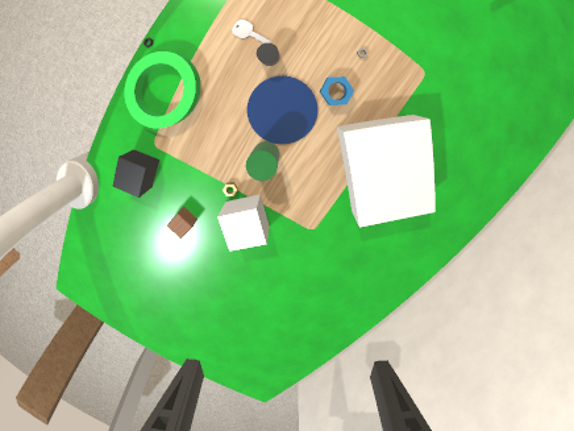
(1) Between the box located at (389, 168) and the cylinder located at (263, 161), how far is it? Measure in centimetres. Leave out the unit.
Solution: 16.0
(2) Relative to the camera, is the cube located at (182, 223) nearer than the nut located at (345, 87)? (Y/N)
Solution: N.
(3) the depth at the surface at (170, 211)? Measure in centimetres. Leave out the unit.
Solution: 45.1
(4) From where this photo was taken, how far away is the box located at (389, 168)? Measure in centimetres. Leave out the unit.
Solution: 35.8
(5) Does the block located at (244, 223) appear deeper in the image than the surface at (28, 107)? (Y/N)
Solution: N.
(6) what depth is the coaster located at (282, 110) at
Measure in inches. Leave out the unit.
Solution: 15.0
